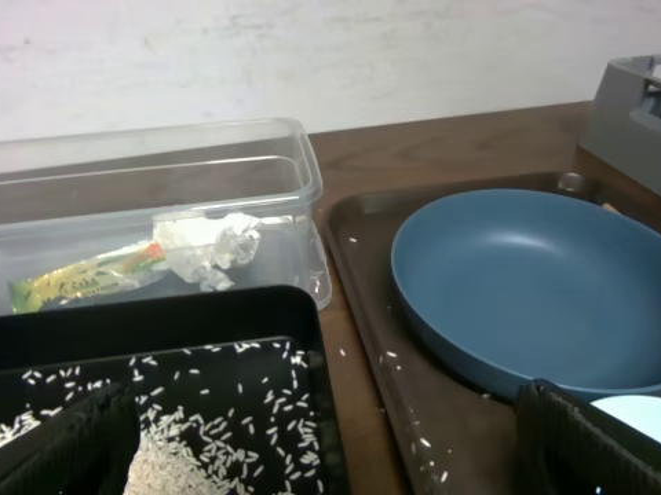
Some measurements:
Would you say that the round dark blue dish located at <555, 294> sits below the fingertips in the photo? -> no
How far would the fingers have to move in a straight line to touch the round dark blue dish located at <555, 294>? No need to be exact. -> 299 millimetres
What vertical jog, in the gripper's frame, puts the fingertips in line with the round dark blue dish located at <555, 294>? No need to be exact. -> down: 108 millimetres
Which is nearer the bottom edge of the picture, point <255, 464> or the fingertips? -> point <255, 464>
